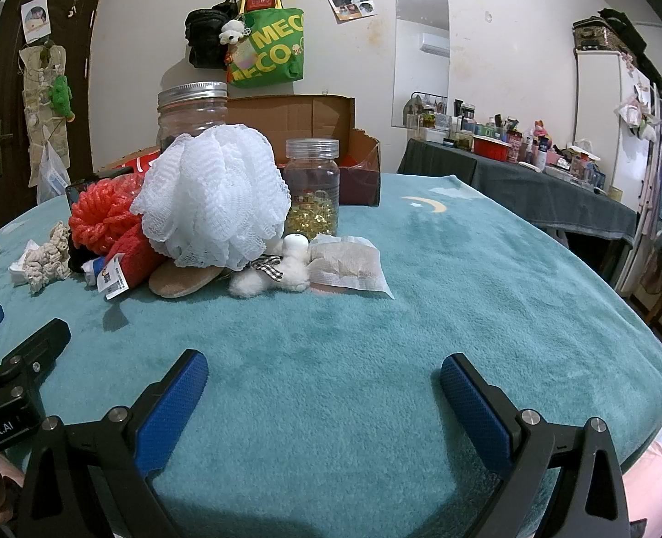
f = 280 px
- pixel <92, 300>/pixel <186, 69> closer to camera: pixel <92, 300>
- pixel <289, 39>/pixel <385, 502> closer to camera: pixel <385, 502>
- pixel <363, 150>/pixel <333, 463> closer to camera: pixel <333, 463>
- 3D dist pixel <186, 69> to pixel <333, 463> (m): 1.603
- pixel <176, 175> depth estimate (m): 0.116
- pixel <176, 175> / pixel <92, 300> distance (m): 0.104
